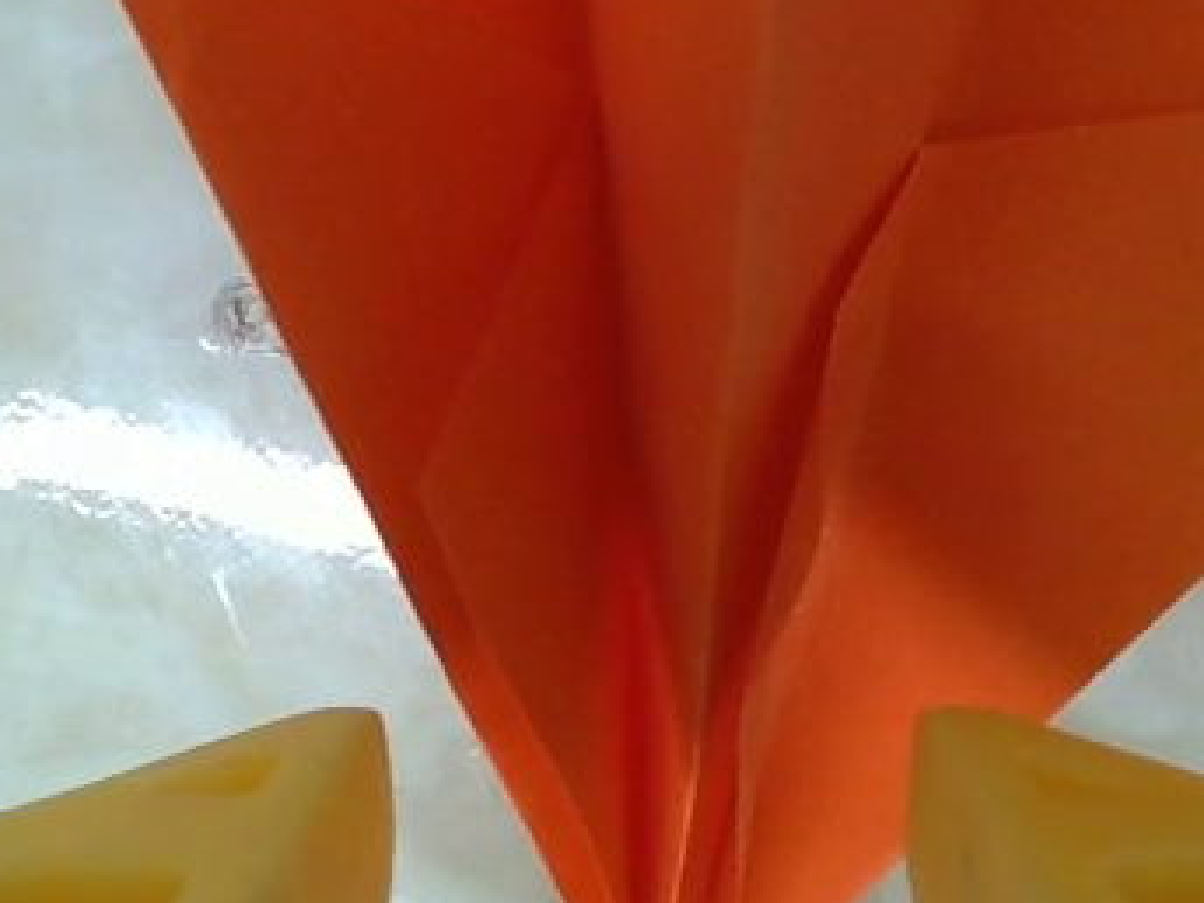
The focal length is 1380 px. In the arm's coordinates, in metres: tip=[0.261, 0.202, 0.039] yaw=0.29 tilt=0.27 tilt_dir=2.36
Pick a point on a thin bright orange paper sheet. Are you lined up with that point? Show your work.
Thin bright orange paper sheet: at (1090, 29)
Spot straight below the gripper: (654, 772)
Error right in the picture ~ 0.027 m
Error up in the picture ~ 0.051 m
Picture right, in the arm's axes = (cos(yaw), sin(yaw)) = (cos(0.29), sin(0.29)) = (0.958, 0.286)
Picture up, in the arm's axes = (-sin(yaw), cos(yaw)) = (-0.286, 0.958)
Move = error right * picture right + error up * picture up = 0.027 * (0.958, 0.286) + 0.051 * (-0.286, 0.958) = (0.011, 0.057) m
Target = tip + move = (0.261, 0.202) + (0.011, 0.057) = (0.272, 0.259) m
Distance to move = sqrt(0.011**2 + 0.057**2) = 0.058 m
Lined up (within 0.02 m)? 0.058 >= 0.02, so no
